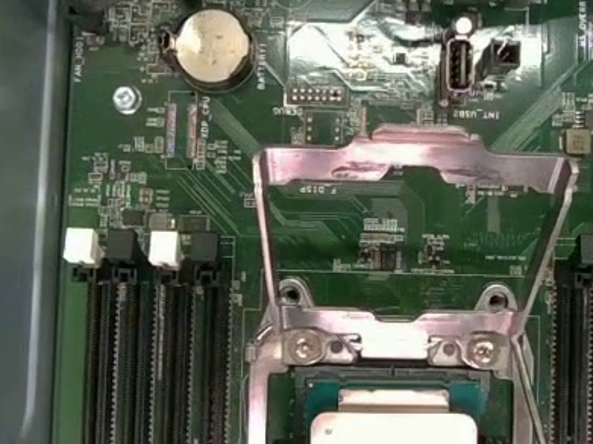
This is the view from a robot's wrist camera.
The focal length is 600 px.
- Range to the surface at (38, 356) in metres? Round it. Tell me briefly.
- 0.16 meters.
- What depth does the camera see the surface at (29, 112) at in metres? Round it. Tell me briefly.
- It's about 0.16 meters away.
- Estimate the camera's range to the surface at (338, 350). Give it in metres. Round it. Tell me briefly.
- 0.16 meters, roughly.
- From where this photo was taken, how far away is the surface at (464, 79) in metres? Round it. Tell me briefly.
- 0.15 meters or so.
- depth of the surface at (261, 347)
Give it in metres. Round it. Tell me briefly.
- Roughly 0.16 meters.
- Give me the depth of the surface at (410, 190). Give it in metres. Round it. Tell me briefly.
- It's roughly 0.16 meters from the lens.
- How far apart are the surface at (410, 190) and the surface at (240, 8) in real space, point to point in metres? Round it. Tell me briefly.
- Looks like 0.07 meters.
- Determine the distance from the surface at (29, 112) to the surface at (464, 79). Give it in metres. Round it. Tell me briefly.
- Around 0.11 meters.
